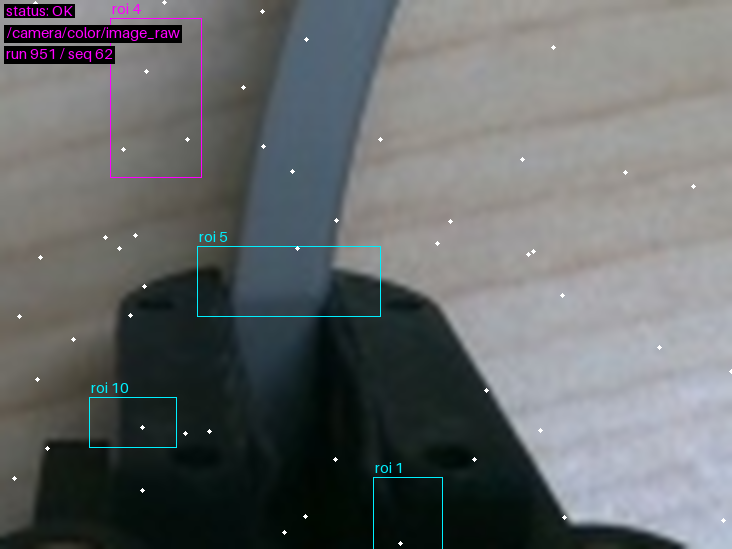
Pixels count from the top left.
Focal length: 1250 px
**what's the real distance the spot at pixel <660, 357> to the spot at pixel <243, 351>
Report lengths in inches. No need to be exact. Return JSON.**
{"answer_in": 2}

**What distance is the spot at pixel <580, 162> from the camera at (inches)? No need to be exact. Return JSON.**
{"answer_in": 5}

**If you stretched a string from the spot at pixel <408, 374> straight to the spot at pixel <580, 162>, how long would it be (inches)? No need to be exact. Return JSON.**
{"answer_in": 2}

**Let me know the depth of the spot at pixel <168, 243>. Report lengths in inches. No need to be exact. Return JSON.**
{"answer_in": 4}

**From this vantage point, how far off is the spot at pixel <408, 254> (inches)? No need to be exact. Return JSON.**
{"answer_in": 5}

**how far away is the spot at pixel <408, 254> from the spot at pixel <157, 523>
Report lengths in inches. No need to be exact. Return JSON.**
{"answer_in": 2}

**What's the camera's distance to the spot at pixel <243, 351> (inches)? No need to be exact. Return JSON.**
{"answer_in": 4}

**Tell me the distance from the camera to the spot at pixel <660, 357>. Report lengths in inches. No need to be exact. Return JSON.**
{"answer_in": 5}

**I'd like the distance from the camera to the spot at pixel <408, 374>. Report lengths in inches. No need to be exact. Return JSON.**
{"answer_in": 3}

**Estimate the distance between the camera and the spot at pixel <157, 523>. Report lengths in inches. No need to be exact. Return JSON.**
{"answer_in": 3}

